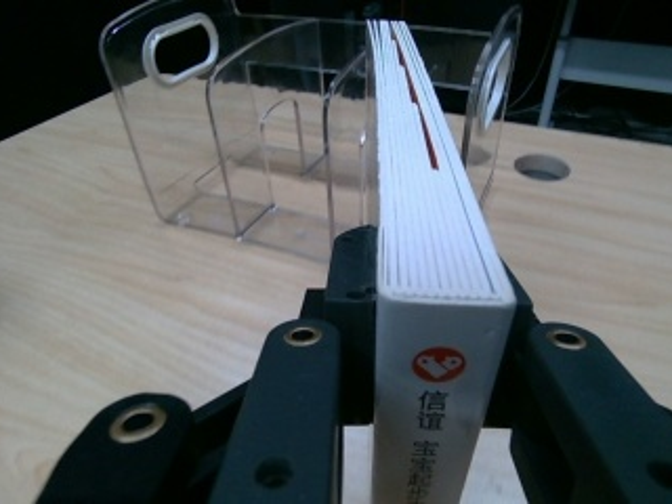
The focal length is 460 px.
<question>Please tell me the depth of the book located at (435, 229) as seen from the camera.</question>
<answer>8cm</answer>
<question>Please tell me the depth of the spot at pixel (13, 383) as seen from the camera.</question>
<answer>27cm</answer>
<question>Please tell me the depth of the spot at pixel (158, 238) as seen from the camera.</question>
<answer>37cm</answer>
